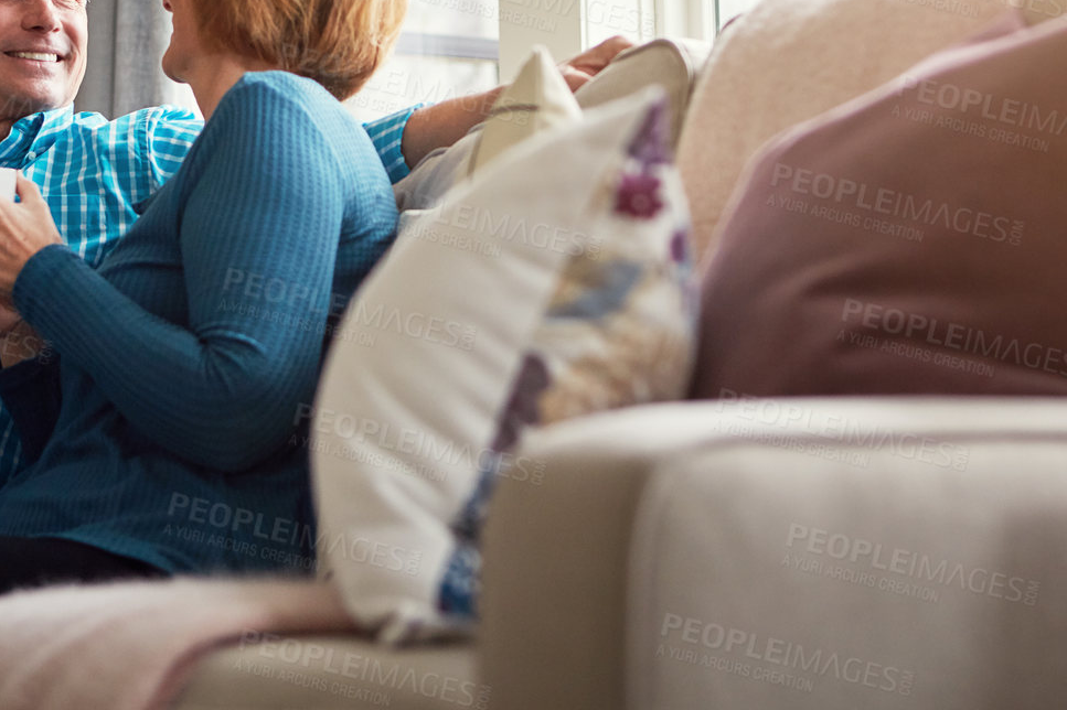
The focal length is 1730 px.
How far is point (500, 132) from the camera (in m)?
1.396
